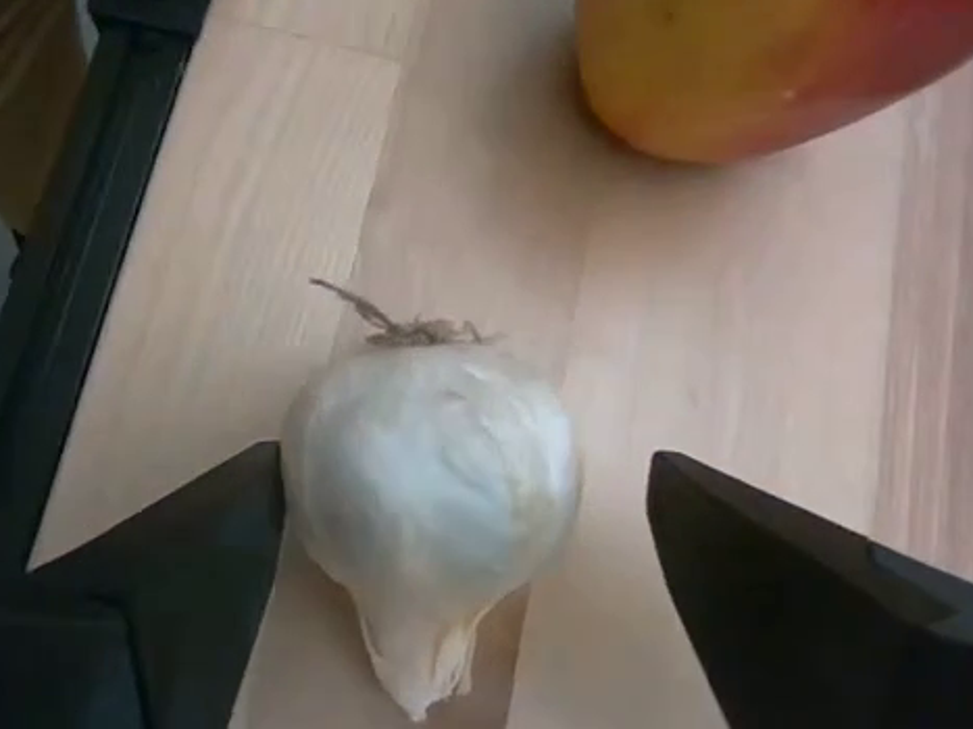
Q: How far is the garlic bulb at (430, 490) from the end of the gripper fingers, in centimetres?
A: The separation between the fingertips and the garlic bulb at (430, 490) measures 2.1cm.
